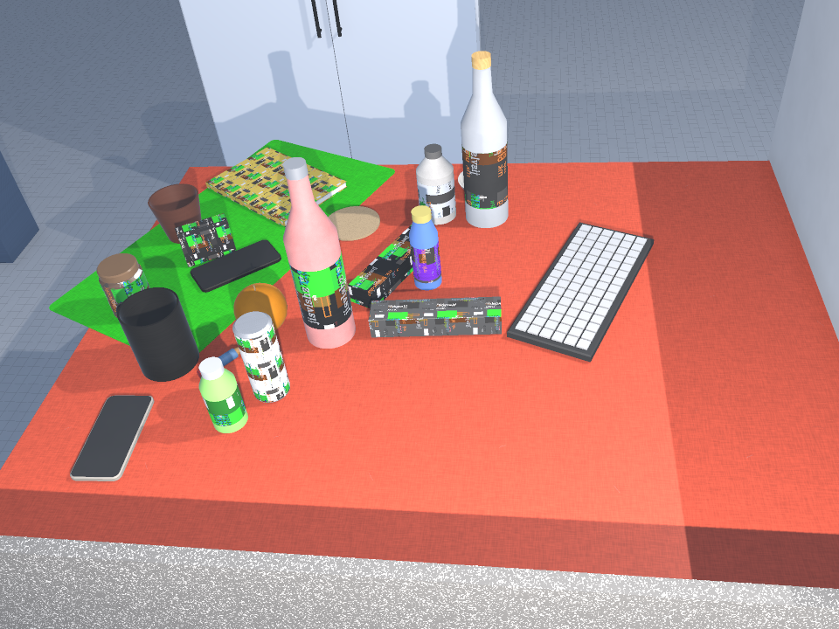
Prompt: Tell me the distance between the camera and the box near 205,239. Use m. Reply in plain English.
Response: From where the picture was taken, the box near 205,239 is about 1.37 meters away.

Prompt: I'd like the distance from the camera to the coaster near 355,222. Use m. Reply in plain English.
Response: The coaster near 355,222 is at a depth of 1.44 meters.

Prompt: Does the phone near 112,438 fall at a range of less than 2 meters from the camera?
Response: yes

